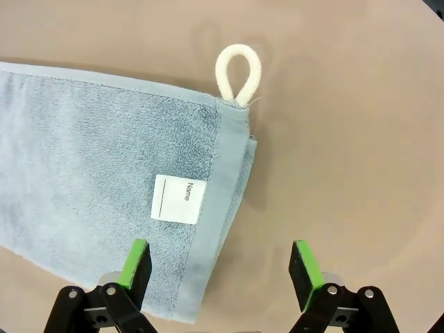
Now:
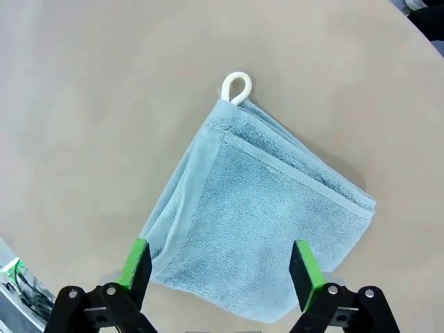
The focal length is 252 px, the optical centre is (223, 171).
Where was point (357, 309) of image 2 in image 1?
on the gripper
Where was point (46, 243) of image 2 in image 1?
out of view
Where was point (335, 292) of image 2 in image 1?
on the gripper
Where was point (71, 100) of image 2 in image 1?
out of view
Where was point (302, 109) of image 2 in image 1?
[31, 34]
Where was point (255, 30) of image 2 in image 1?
out of view
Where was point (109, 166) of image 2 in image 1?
out of view
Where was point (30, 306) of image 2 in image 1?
out of view
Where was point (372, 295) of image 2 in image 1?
on the gripper
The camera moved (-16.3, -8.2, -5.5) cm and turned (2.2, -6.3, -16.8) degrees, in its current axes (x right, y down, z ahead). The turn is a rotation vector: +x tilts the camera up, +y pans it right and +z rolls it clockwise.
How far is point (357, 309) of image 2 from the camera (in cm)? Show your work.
Same point in image 1: it moves with the camera, so can't triangulate
Depth ≈ 8.0 cm
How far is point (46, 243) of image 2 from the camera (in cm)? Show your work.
Same point in image 1: out of view, so can't triangulate
Depth ≈ 29.5 cm
